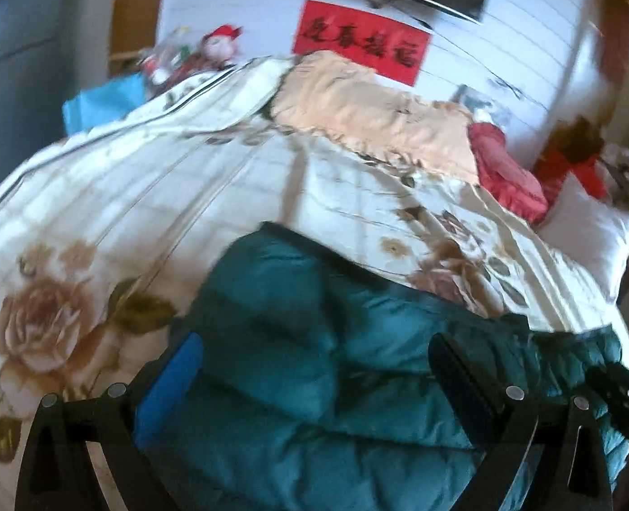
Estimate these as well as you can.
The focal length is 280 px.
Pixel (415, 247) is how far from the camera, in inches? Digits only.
14.4
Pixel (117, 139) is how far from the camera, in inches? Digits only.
14.8
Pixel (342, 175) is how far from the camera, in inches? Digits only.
18.4
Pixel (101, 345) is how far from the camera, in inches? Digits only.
6.8
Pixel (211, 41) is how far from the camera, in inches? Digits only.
29.8
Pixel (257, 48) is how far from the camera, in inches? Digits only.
32.8
